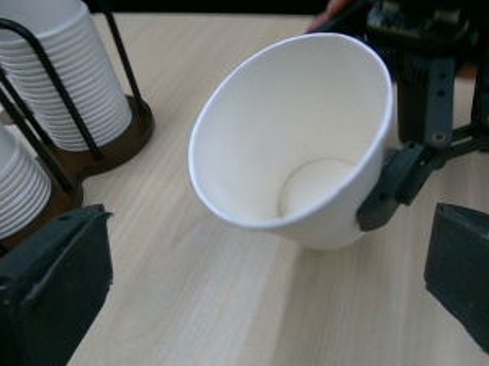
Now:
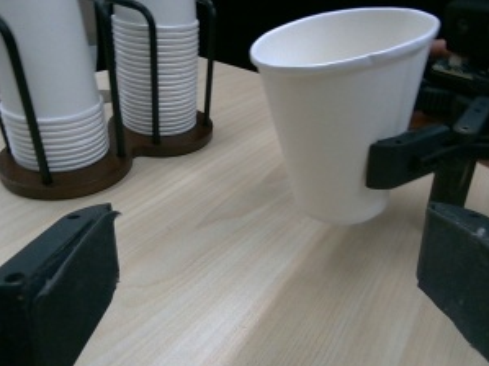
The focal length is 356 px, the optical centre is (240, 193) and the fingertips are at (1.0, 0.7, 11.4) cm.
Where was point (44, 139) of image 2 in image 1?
out of view
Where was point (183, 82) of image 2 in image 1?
[99, 83]
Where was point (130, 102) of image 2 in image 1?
[50, 124]
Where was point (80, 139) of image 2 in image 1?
[15, 197]
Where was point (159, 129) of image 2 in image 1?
[95, 141]
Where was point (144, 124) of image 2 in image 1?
[77, 142]
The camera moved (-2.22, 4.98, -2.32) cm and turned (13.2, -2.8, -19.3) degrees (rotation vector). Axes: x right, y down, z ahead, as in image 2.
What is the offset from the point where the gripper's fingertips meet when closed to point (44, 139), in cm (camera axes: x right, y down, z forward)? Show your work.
Match in image 1: out of view, so can't triangulate
Depth ~ 25.7 cm
Right of the camera = (x - centre x) * depth / focal length = (44 - 240) * 25.7 / 356 = -14.1 cm
Down from the camera = (y - centre y) * depth / focal length = (139 - 193) * 25.7 / 356 = -3.9 cm
From the fingertips = (right, down, depth) - fingertips = (-14.1, -3.9, 25.7) - (1.0, 0.7, 11.4) = (-15.1, -4.6, 14.3) cm
Between the fingers? no
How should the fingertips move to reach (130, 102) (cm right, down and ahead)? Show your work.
Match in image 1: (50, 124)
Lens distortion: small
Corrected for the turn = (50, 124) rotated by (-13.2, 2.8, 19.3) degrees = (96, 154)
Parallax in y = 154 - 102 = 52 px
Pixels from centre = 154 - 193 = -39 px
Depth = (focal length * move down - pixels from centre * move ahead) / parallax = (356 * 4.98 - (-39) * (-2.32)) / 52 = (1772.88 - 90.48) / 52 = 1682.4 / 52 = 32.4 cm
Right of the camera = (x - centre x) * depth / focal length = (130 - 240) * 32.4 / 356 = -10.0 cm
Down from the camera = (y - centre y) * depth / focal length = (102 - 193) * 32.4 / 356 = -8.3 cm
From the fingertips = (right, down, depth) - fingertips = (-10.0, -8.3, 32.4) - (1.0, 0.7, 11.4) = (-11.0, -9.0, 21.0) cm
Between the fingers? no
